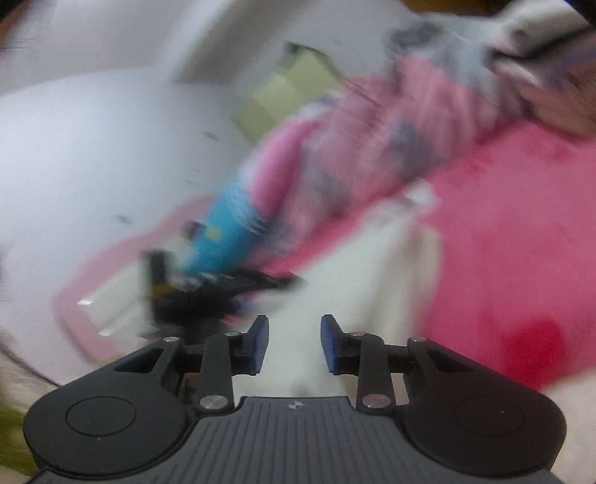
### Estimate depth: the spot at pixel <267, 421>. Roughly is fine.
Somewhere near 5 cm.

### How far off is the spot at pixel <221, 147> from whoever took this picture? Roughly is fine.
About 231 cm.

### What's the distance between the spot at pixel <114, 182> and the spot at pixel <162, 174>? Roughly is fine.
My estimate is 38 cm.

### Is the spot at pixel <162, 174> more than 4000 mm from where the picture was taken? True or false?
false

